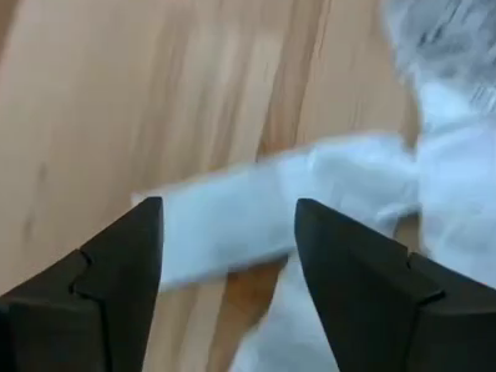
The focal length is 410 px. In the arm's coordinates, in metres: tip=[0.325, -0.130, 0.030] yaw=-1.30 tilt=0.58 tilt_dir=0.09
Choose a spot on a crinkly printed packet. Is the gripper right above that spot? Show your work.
Crinkly printed packet: at (464, 15)
Spot straight below the gripper: (216, 224)
Offset right in the picture ≈ 0.079 m
Offset up in the picture ≈ 0.065 m
Picture right, in the arm's axes = (cos(yaw), sin(yaw)) = (cos(-1.30), sin(-1.30)) = (0.267, -0.964)
Picture up, in the arm's axes = (-sin(yaw), cos(yaw)) = (0.964, 0.267)
Move = offset right × picture right + offset up × picture up = 0.079 × (0.267, -0.964) + 0.065 × (0.964, 0.267) = (0.084, -0.059) m
New position = tip + move = (0.325, -0.130) + (0.084, -0.059) = (0.409, -0.189) m
Distance to move = √(0.084² + (-0.059)²) = 0.103 m
Lined up (within 0.02 m)? 0.103 ≥ 0.02, so no
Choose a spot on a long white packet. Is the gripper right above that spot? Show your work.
Long white packet: at (263, 219)
Spot straight below the gripper: (216, 224)
Offset right in the picture ≈ 0.015 m
Offset up in the picture ≈ 0.002 m
Picture right, in the arm's axes = (cos(yaw), sin(yaw)) = (cos(-1.30), sin(-1.30)) = (0.267, -0.964)
Picture up, in the arm's axes = (-sin(yaw), cos(yaw)) = (0.964, 0.267)
Move = offset right × picture right + offset up × picture up = 0.015 × (0.267, -0.964) + 0.002 × (0.964, 0.267) = (0.006, -0.014) m
New position = tip + move = (0.325, -0.130) + (0.006, -0.014) = (0.331, -0.144) m
Distance to move = √(0.006² + (-0.014)²) = 0.015 m
Lined up (within 0.02 m)? 0.015 < 0.02, so yes
